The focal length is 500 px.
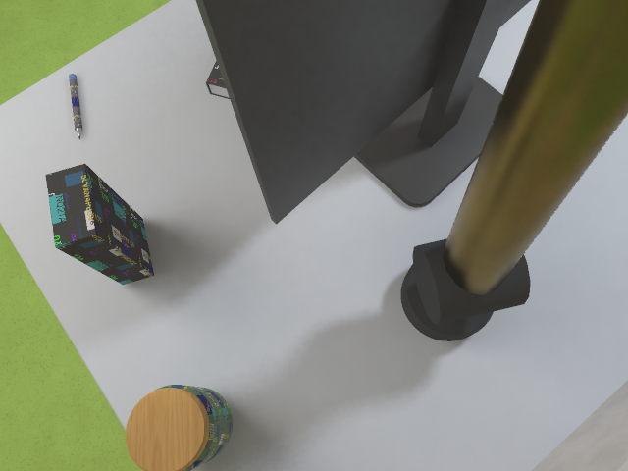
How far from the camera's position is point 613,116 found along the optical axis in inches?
9.86

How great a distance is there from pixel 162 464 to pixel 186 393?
66 mm

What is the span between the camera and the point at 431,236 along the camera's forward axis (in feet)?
2.16

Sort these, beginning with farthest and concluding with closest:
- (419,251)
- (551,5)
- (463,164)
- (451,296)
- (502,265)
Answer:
1. (463,164)
2. (419,251)
3. (451,296)
4. (502,265)
5. (551,5)

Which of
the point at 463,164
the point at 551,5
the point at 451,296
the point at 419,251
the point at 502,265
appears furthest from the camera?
the point at 463,164

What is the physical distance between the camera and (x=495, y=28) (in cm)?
51.1

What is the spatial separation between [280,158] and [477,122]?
0.39 metres

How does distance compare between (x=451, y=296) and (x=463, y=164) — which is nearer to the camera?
(x=451, y=296)

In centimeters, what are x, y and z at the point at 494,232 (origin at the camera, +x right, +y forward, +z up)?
(13.5, 37.1, 0.3)

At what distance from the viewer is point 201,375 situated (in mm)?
613

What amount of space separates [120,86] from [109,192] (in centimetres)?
25.8

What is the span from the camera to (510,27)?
75.9 centimetres

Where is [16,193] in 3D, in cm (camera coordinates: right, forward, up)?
(-42.1, 70.2, 5.9)

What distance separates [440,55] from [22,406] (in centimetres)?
124.4

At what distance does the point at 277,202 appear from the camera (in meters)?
0.50

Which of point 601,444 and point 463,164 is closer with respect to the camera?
point 601,444

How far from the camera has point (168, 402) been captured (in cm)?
48.8

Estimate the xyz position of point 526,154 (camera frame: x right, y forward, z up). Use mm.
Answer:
(123, 288, 47)

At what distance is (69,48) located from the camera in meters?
1.55

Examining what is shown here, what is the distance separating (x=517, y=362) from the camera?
60.3 cm

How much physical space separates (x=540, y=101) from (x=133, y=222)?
516 mm

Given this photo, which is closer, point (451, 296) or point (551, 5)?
point (551, 5)

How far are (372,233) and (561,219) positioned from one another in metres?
0.25
